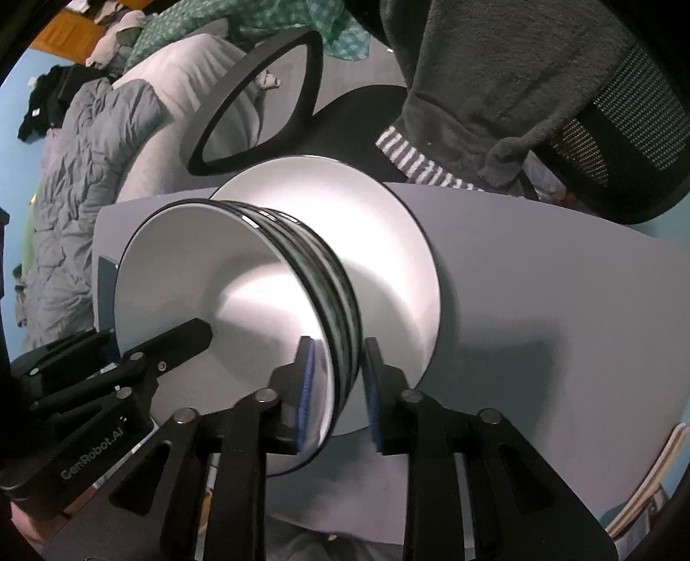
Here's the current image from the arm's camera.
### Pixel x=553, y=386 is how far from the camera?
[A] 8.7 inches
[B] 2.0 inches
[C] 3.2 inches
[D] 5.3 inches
[D]

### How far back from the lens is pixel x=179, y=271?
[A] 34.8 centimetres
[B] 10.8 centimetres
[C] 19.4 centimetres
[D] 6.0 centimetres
[B]

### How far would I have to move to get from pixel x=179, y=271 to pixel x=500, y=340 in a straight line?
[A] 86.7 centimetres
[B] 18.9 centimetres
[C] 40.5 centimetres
[B]

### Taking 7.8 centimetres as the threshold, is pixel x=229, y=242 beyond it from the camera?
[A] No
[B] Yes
[B]

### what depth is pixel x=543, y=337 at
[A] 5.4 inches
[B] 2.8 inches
[A]

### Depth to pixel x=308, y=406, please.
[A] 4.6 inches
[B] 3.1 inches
[B]

